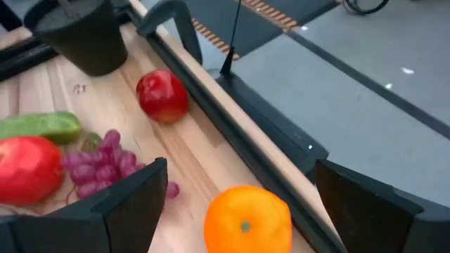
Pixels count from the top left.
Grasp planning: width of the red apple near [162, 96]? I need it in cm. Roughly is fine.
6 cm.
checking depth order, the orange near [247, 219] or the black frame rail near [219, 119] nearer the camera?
The orange.
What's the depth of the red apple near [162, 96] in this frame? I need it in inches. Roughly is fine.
11 in.
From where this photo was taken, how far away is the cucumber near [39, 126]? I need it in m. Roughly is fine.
0.28 m.
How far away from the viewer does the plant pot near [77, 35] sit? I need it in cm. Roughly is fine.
30 cm.
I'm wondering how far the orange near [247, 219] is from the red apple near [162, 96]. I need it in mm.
170 mm.
